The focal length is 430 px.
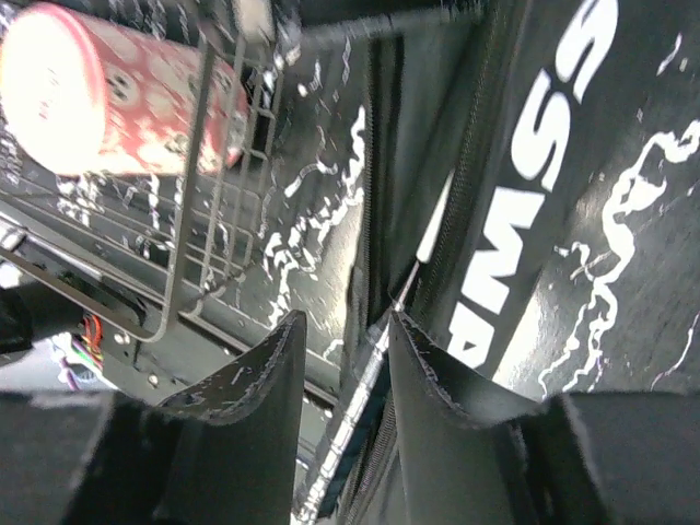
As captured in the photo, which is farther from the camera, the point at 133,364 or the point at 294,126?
the point at 133,364

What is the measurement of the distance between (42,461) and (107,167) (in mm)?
257

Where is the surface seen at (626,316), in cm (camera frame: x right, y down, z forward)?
(16.4, 3.0, 25.7)

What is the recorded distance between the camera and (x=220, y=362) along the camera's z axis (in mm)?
406

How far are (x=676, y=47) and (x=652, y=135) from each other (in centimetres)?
4.4

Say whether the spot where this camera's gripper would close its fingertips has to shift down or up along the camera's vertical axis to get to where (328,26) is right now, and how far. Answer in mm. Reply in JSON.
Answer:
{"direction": "up", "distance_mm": 85}

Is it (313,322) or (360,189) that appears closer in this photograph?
(360,189)

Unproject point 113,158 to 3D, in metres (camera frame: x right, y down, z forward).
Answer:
(-0.136, -0.062, 0.240)

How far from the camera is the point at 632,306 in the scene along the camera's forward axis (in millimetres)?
254

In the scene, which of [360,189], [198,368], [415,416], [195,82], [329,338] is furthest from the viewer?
[198,368]

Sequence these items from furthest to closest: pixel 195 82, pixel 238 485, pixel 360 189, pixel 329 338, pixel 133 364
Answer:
pixel 133 364
pixel 329 338
pixel 360 189
pixel 195 82
pixel 238 485

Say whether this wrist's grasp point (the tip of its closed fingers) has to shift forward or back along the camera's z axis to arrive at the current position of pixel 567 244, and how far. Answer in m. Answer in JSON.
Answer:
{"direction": "forward", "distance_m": 0.113}

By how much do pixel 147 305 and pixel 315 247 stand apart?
21.2cm

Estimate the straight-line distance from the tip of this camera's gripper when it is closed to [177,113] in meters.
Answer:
0.187

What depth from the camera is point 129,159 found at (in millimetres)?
250

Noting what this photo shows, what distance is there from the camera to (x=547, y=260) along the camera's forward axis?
26.6 centimetres

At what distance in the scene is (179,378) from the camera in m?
0.433

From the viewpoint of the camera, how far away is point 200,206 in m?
0.379

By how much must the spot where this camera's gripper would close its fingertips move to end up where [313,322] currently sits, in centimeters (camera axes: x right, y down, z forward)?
(-3.2, 2.6, 20.4)

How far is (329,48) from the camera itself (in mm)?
301

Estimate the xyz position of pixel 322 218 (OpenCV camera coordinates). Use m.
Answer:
(-0.025, -0.038, 0.331)

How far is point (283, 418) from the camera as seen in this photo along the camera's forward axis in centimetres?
10.1

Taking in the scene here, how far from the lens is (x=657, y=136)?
9.16 inches

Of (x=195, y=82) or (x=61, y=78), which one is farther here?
(x=195, y=82)

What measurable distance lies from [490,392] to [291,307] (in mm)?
292

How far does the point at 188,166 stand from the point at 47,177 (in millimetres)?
346

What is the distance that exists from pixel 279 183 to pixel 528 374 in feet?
0.759
